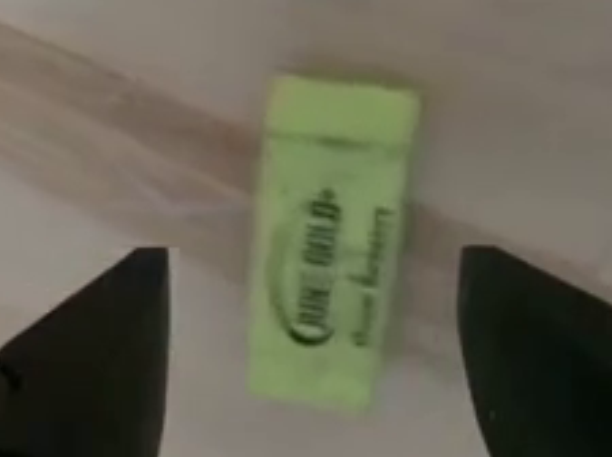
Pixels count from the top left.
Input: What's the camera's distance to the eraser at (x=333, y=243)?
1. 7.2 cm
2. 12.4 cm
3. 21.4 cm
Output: 2.
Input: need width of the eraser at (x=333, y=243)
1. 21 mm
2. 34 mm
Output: 1.
